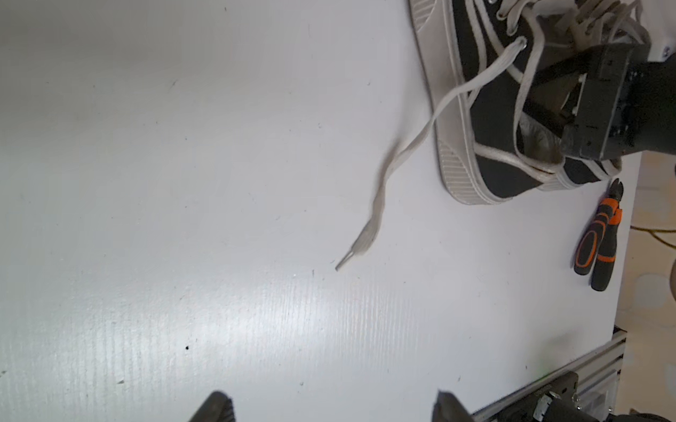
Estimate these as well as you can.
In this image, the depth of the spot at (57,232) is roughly seven inches.
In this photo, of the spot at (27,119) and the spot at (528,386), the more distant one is the spot at (528,386).
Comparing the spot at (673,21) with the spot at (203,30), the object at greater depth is the spot at (673,21).
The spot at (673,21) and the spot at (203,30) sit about twelve inches from each other.
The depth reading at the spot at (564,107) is twelve inches.
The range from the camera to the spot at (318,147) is ten inches.
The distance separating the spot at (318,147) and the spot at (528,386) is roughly seventeen inches.
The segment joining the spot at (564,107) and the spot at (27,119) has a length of fourteen inches.
